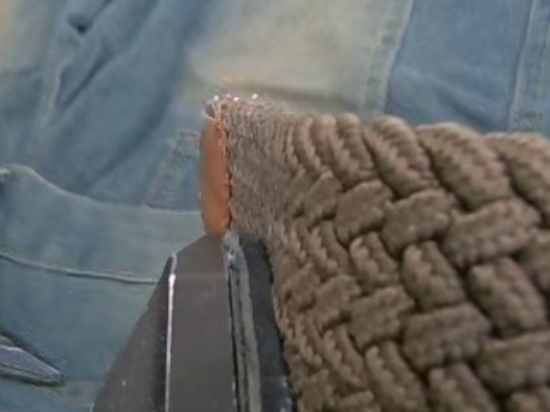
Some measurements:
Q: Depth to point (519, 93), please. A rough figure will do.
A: 29 cm
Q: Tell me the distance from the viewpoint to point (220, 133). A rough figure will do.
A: 11 cm
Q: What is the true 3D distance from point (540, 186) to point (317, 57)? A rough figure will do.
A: 29 cm
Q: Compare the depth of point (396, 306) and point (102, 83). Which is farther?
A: Point (102, 83)
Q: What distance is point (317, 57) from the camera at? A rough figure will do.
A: 33 cm
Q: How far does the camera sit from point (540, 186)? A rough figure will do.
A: 6 cm
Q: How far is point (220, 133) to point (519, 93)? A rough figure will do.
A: 22 cm
